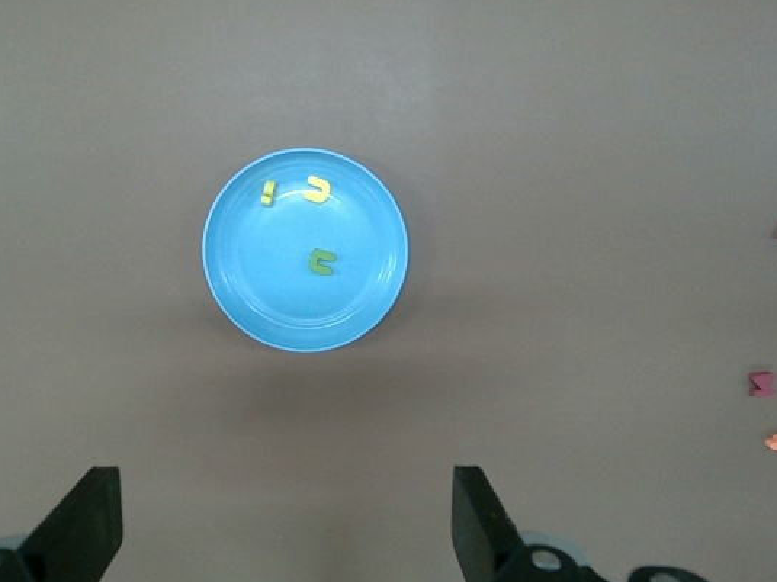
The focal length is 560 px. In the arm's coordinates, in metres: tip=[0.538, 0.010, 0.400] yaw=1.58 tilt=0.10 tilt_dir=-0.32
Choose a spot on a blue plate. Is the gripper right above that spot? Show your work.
Blue plate: pixel (305, 260)
Going straight down, the gripper lands at: (326, 256)
Gap right in the picture ≈ -0.021 m
Gap up in the picture ≈ -0.004 m
Picture right, in the arm's axes = (cos(yaw), sin(yaw)) = (cos(1.58), sin(1.58)) = (-0.009, 1.000)
Picture up, in the arm's axes = (-sin(yaw), cos(yaw)) = (-1.000, -0.009)
Move = gap right × picture right + gap up × picture up = -0.021 × (-0.009, 1.000) + (-0.004) × (-1.000, -0.009) = (0.004, -0.021) m
New position = tip + move = (0.538, 0.010) + (0.004, -0.021) = (0.542, -0.011) m
Distance to move = √(0.004² + (-0.021)²) = 0.021 m
Lined up (within 0.02 m)? 0.021 ≥ 0.02, so no
